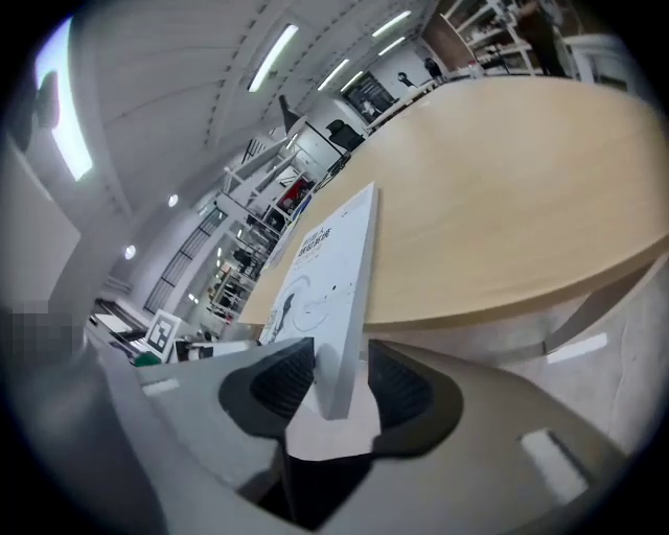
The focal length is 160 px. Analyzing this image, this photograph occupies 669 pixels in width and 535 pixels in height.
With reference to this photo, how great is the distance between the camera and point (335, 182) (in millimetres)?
586

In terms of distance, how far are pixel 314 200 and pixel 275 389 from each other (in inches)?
29.21

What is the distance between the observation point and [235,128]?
250.4cm

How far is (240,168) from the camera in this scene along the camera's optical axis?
6.906 feet

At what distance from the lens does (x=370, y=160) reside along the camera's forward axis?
0.394m

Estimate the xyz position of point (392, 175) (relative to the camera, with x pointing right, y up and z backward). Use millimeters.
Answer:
(90, 142, -240)

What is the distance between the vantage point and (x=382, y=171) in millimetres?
280

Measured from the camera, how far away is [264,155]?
265.5 cm

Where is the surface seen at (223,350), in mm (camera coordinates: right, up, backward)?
(-146, -116, -158)

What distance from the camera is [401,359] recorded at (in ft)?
0.228

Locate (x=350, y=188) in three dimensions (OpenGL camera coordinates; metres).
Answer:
(0.030, 0.177, -0.373)

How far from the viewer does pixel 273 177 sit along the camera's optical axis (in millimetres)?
2856

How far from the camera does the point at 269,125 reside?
339.6 cm
